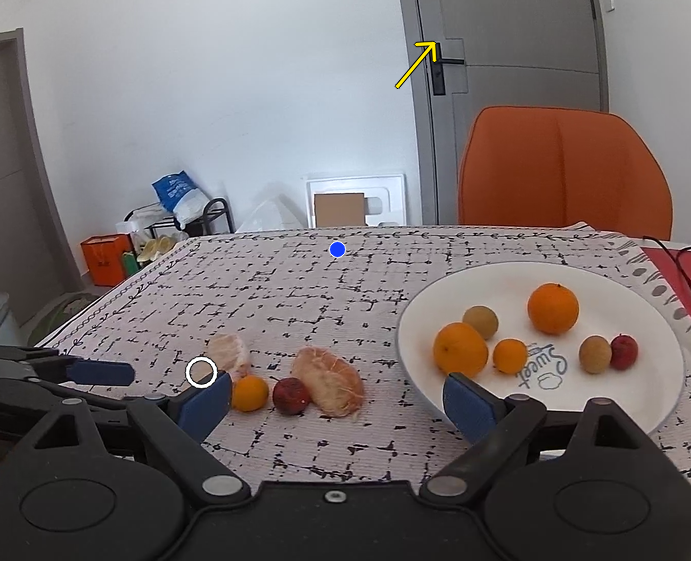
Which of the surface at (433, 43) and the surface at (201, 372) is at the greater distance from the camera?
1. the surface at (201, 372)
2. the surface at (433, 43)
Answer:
2. the surface at (433, 43)
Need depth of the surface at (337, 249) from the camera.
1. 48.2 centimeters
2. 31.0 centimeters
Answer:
1. 48.2 centimeters
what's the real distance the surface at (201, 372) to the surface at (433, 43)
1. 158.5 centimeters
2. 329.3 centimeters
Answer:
1. 158.5 centimeters
